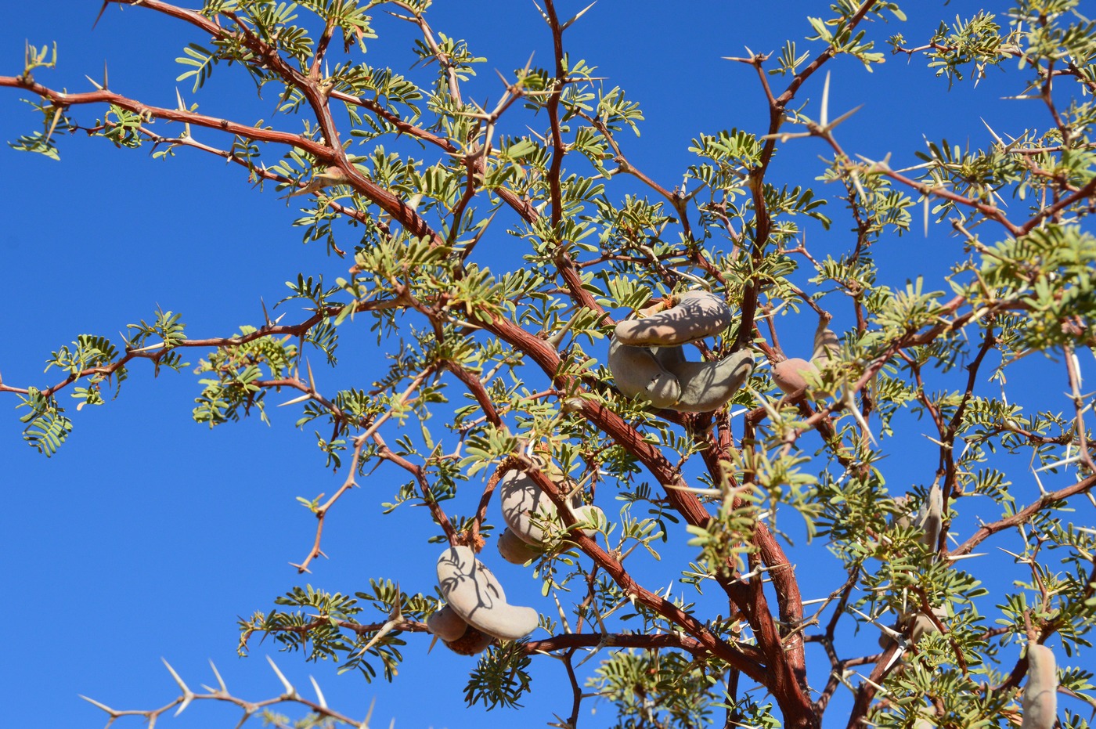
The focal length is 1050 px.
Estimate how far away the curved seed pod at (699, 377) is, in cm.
245.5
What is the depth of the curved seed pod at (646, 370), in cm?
244.9
